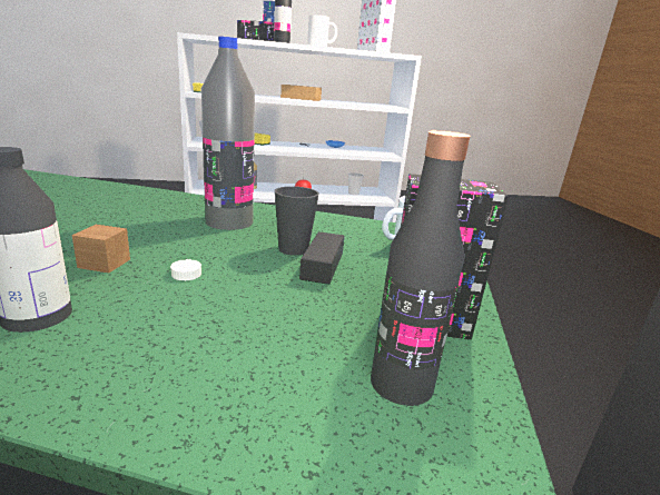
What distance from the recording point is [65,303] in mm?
441

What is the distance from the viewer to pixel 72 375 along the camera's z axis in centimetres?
36.6

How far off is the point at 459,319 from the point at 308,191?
320mm

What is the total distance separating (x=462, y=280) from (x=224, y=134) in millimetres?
447

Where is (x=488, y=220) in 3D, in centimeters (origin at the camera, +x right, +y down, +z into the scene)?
(16.0, -2.7, 42.5)

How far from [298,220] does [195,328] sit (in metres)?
0.245

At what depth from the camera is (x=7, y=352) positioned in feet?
1.268

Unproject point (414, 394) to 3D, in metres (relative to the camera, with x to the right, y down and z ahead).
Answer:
(0.074, 0.129, 0.365)

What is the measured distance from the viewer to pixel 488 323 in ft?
1.694

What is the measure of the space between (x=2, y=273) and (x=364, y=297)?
39.4 cm

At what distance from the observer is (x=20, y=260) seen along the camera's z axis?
0.391m

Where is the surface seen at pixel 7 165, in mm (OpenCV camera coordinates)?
(-295, -75, 375)

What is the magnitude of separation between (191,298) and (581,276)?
232.8 centimetres

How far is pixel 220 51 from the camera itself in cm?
66.2

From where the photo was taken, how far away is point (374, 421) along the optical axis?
13.73 inches

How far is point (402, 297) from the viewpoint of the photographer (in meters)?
0.337

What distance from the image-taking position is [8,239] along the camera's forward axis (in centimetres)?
38.0

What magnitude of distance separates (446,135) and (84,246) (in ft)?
1.576
